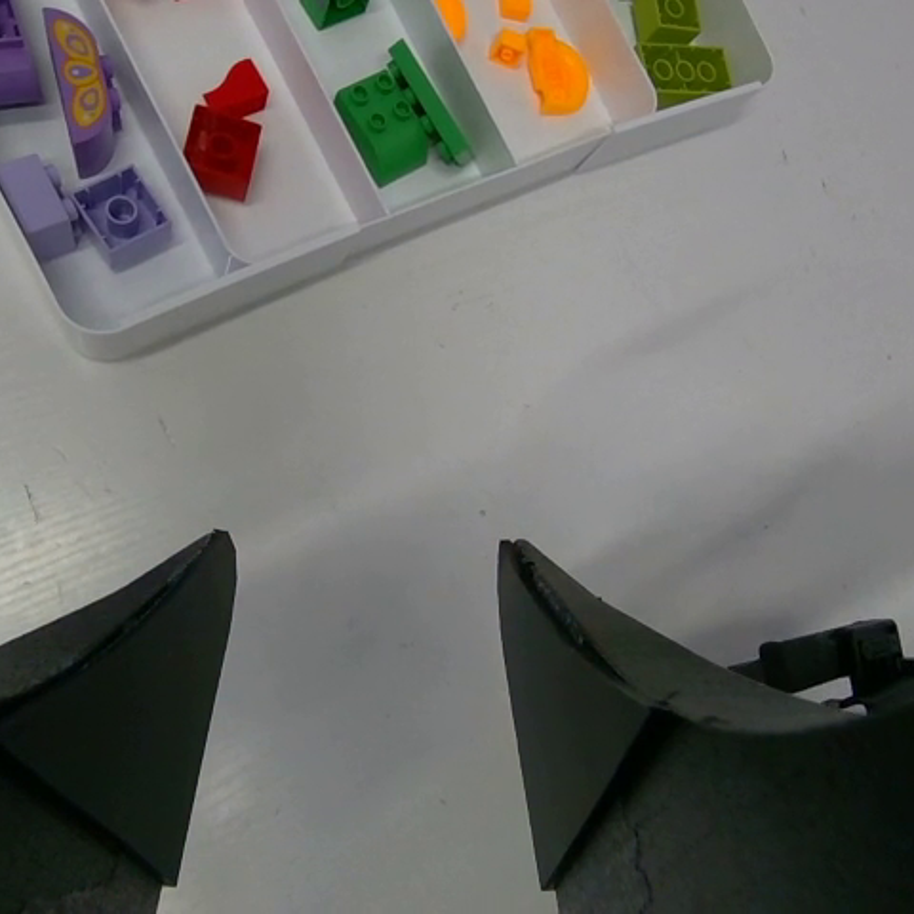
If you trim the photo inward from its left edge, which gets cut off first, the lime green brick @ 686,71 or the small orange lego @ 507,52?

the small orange lego

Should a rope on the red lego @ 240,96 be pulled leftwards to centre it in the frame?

no

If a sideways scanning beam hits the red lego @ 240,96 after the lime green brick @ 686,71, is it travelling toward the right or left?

left

